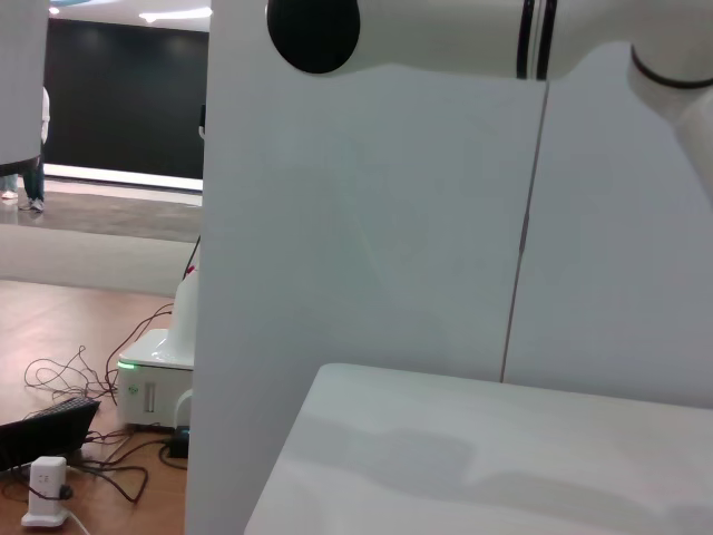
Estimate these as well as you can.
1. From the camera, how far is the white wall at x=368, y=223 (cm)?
78.1 centimetres
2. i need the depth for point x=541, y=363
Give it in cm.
80.1 centimetres
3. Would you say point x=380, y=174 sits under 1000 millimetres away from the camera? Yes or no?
Yes
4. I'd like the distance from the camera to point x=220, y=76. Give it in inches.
30.0 inches
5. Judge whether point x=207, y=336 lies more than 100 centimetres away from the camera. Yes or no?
No
